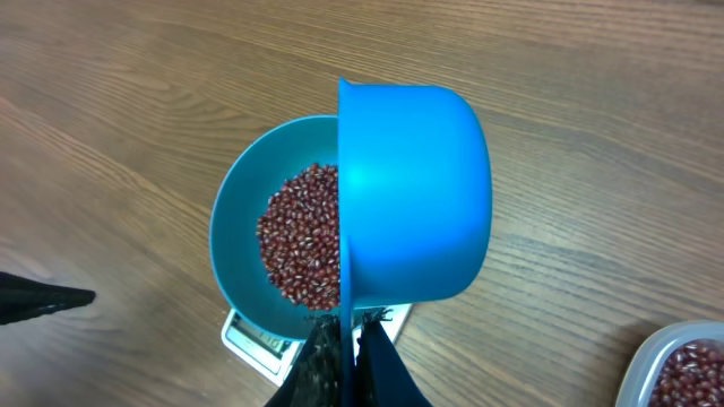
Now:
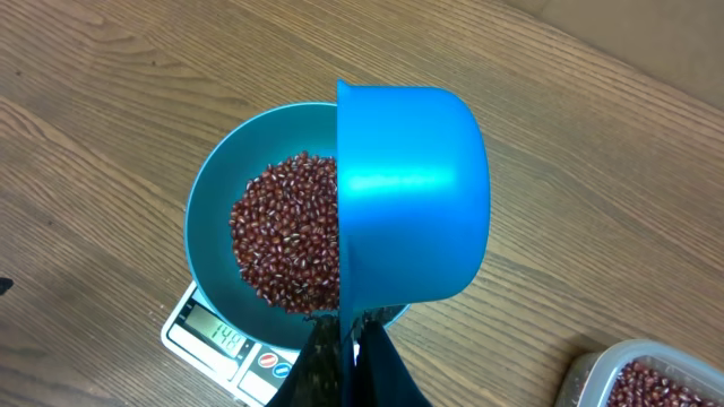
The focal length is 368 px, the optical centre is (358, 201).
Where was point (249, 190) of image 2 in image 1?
[271, 204]
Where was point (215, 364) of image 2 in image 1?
[264, 360]
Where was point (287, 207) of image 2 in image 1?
[302, 215]
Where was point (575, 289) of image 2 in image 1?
[631, 269]
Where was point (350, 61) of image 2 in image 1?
[362, 72]
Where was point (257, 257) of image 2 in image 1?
[280, 262]
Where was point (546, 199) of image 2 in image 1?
[584, 171]
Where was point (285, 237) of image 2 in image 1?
[300, 242]
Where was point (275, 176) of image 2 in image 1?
[291, 189]
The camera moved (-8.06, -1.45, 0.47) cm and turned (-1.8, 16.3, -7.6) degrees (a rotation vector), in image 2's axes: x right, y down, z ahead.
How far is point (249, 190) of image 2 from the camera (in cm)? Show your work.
In image 1: (271, 204)
Lens distortion: small
Without the rotation = (271, 204) rotated by (1.8, -16.3, 7.6) degrees = (150, 172)
Shift in x = 150 − 249 = -99 px
Pixels from centre = 150 − 358 = -208 px
Depth = (focal length × move right − pixels from centre × move ahead) ÷ shift = (368 × (-8.06) − (-208) × 0.47) ÷ (-99) = (-2966.08 − (-97.76)) ÷ (-99) = -2868.32 ÷ (-99) = 29.0 cm
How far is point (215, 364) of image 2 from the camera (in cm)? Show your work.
In image 1: (264, 360)
Lens distortion: small
Without the rotation = (264, 360) rotated by (1.8, -16.3, 7.6) degrees = (119, 344)
Shift in x = 119 − 215 = -96 px
Pixels from centre = 119 − 358 = -239 px
Depth = (focal length × move right − pixels from centre × move ahead) ÷ shift = (368 × (-8.06) − (-239) × 0.47) ÷ (-96) = (-2966.08 − (-112.33)) ÷ (-96) = -2853.75 ÷ (-96) = 29.7 cm
